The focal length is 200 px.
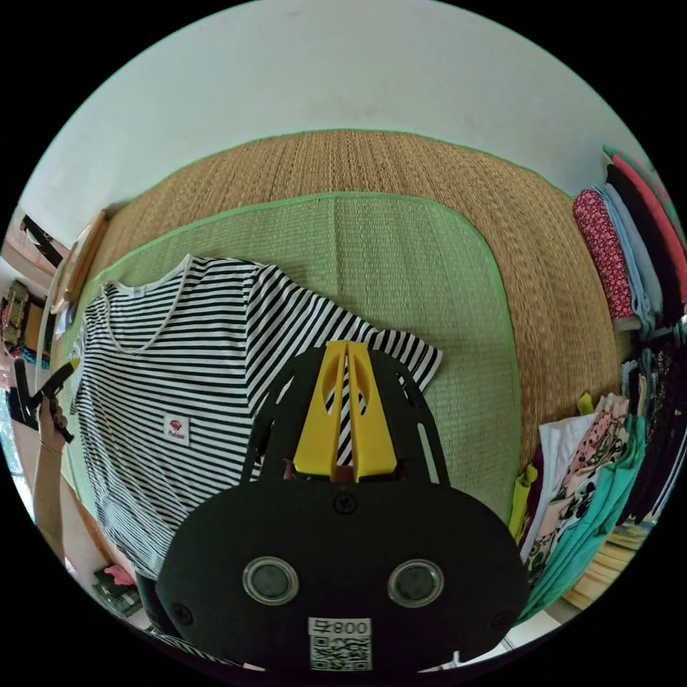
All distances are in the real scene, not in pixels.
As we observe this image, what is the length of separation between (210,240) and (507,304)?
514 millimetres

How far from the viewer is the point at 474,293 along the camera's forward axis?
0.825ft

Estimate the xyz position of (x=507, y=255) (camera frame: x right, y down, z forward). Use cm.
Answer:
(28.9, -16.8, 26.8)

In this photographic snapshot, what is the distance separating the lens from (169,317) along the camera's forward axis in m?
0.25

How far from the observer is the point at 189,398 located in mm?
233

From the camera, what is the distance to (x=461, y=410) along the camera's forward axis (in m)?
0.23

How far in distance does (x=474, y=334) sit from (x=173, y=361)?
445 mm

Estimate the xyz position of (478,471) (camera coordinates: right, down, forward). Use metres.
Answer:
(0.182, 0.169, 0.209)

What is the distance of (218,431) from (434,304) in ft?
1.11

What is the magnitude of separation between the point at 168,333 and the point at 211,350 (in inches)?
4.15

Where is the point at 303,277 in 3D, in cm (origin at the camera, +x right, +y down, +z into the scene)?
(-5.8, -9.6, 25.7)

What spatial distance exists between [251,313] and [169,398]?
192 mm

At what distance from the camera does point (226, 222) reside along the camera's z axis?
0.29m

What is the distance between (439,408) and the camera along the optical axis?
8.88 inches

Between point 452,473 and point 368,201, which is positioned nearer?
point 452,473

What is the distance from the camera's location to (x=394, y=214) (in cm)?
27.5

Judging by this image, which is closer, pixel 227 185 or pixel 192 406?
pixel 192 406

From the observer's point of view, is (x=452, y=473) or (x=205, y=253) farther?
(x=205, y=253)

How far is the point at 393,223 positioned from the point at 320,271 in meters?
0.14

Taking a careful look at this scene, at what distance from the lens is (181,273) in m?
0.27

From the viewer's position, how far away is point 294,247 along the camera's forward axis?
268 millimetres
